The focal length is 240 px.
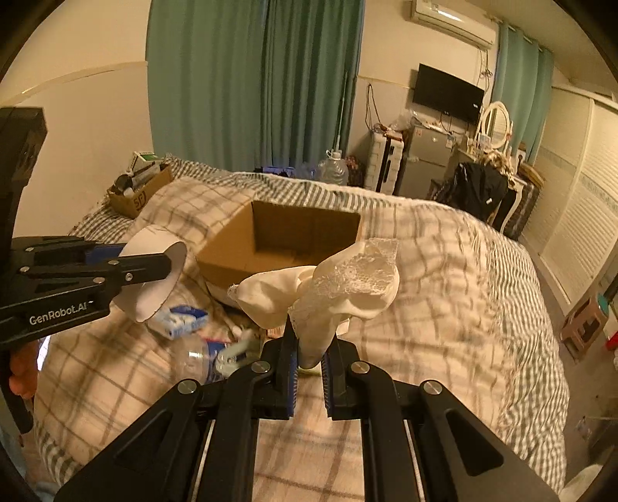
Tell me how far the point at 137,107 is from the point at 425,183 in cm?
218.2

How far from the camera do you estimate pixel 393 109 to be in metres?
1.867

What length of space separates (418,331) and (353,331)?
89mm

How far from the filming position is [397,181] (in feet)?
6.601

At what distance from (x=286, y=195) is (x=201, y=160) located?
1.068 metres

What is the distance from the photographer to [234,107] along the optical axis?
5.096 ft

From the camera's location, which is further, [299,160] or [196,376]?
[299,160]

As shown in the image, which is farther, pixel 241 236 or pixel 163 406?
pixel 241 236

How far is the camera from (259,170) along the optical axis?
2.344 meters

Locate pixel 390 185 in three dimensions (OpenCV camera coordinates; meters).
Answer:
(0.730, -0.658, 1.974)

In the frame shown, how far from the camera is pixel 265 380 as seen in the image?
0.233 ft

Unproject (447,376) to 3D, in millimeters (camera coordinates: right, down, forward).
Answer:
(153, 129, 205)

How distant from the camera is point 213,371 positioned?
22.7 centimetres

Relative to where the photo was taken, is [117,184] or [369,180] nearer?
[117,184]

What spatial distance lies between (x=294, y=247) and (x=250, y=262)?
9.4 centimetres

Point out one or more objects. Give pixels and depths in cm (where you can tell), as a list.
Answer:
- blue-white packet (182, 321): 25.0 cm
- clear plastic bottle (197, 355)
- cream lace-trimmed cloth (340, 286)

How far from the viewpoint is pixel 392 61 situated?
1565 mm

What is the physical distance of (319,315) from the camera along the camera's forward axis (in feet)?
0.289
